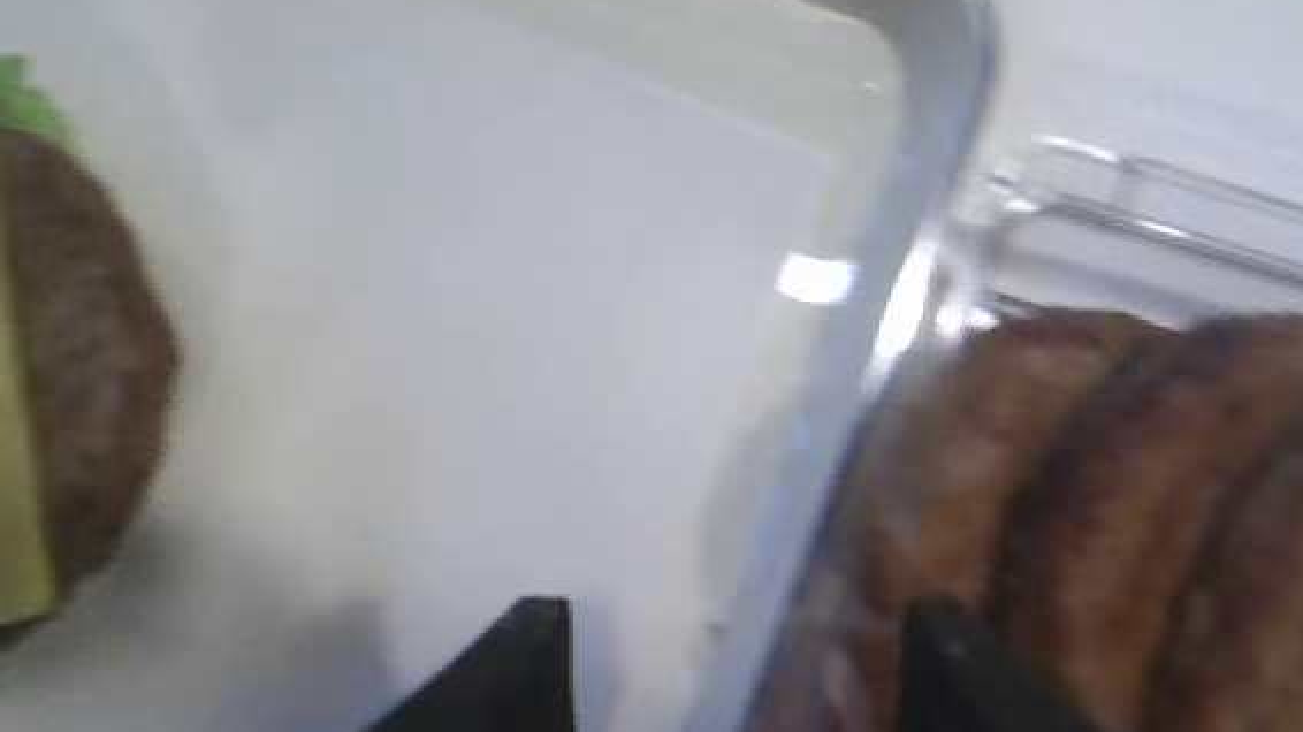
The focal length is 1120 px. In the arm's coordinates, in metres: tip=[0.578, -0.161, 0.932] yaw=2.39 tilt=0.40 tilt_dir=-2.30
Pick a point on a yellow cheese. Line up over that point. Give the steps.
Yellow cheese: pixel (28, 583)
Where the gripper would land: (739, 591)
Error right in the picture ≈ -0.110 m
Error up in the picture ≈ 0.005 m
Picture right, in the arm's axes = (cos(yaw), sin(yaw)) = (cos(2.39), sin(2.39)) = (-0.731, 0.683)
Picture up, in the arm's axes = (-sin(yaw), cos(yaw)) = (-0.683, -0.731)
Move = error right × picture right + error up × picture up = -0.110 × (-0.731, 0.683) + 0.005 × (-0.683, -0.731) = (0.077, -0.079) m
Target = tip + move = (0.578, -0.161) + (0.077, -0.079) = (0.655, -0.240) m
Distance to move = √(0.077² + (-0.079)²) = 0.110 m
Lined up already (within 0.02 m)? 0.110 ≥ 0.02, so no
